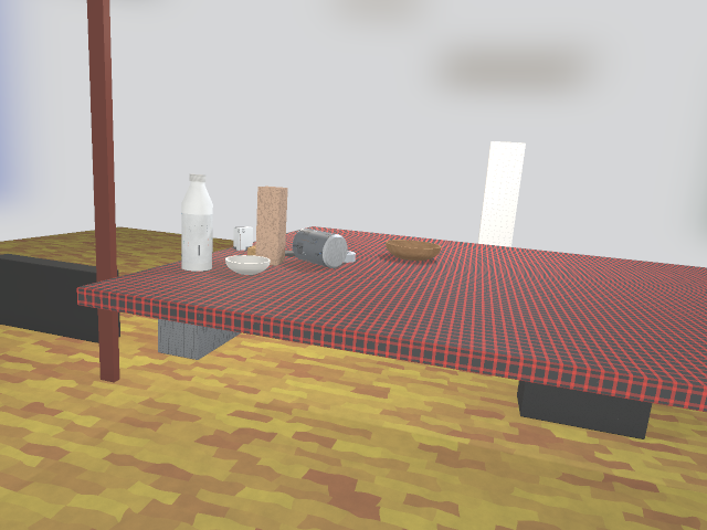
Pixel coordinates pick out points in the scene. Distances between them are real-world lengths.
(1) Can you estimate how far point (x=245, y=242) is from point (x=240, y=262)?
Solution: approximately 22 cm
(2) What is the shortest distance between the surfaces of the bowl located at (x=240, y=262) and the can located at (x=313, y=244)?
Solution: approximately 11 cm
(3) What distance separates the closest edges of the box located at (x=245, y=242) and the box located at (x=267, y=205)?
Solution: approximately 11 cm
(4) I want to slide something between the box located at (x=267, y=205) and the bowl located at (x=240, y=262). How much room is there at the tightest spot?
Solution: approximately 5 cm
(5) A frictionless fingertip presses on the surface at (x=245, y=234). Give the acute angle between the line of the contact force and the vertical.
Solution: approximately 89°
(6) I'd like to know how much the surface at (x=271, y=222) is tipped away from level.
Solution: approximately 90°
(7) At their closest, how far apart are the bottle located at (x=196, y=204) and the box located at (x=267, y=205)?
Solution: approximately 10 cm
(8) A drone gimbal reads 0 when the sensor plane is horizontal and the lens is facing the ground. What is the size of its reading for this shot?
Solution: approximately 79°
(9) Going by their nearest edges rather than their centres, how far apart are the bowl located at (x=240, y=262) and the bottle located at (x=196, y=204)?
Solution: approximately 3 cm
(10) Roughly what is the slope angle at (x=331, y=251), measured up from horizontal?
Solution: approximately 89°
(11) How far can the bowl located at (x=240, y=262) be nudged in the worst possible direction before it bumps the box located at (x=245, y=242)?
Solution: approximately 20 cm
